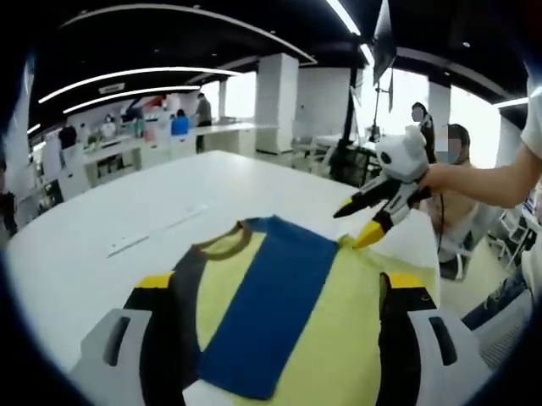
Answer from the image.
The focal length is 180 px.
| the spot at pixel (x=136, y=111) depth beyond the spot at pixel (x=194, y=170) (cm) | 300.1 |
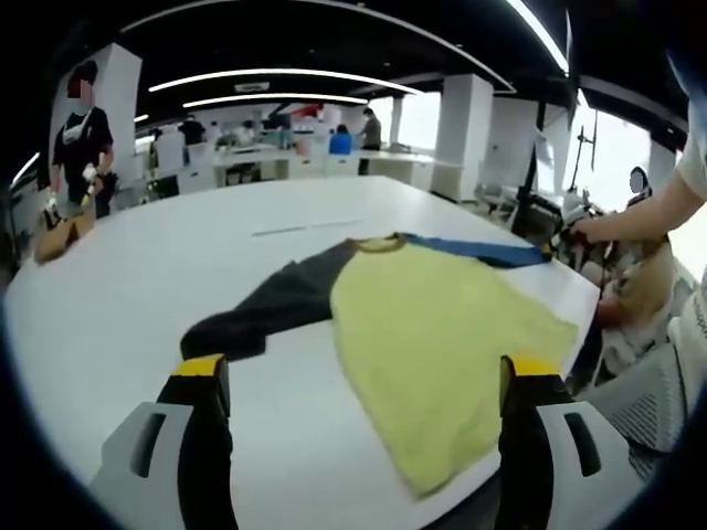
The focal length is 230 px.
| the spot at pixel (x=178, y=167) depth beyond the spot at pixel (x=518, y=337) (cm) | 132.6 |
